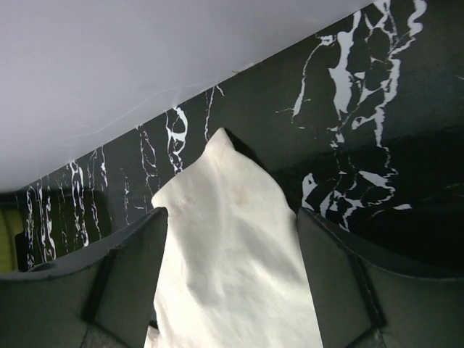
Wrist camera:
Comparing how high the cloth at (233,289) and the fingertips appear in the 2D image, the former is lower.
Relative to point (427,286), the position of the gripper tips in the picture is higher.
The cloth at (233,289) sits 0.059 m from the gripper's fingertips.
